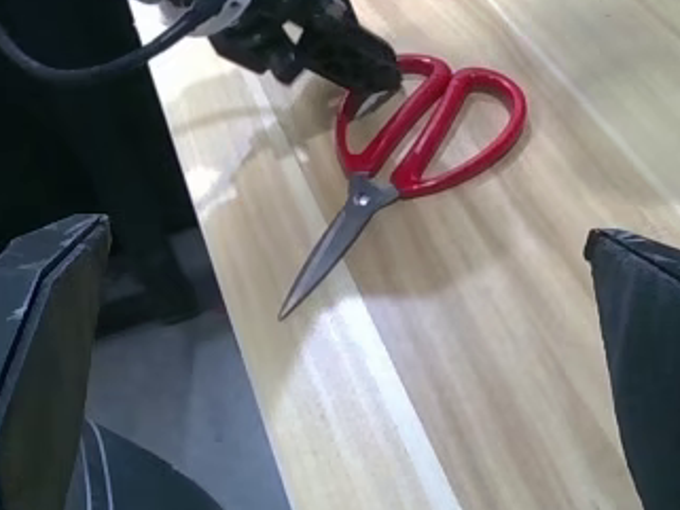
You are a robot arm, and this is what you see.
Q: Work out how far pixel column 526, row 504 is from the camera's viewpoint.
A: Estimated at 0.281 m.
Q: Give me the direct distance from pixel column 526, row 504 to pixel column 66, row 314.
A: roughly 0.212 m
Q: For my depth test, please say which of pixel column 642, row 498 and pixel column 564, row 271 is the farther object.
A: It would be pixel column 564, row 271.
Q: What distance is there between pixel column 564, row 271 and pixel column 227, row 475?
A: Just about 0.667 m.
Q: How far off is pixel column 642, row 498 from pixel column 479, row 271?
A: About 0.238 m, straight-line.
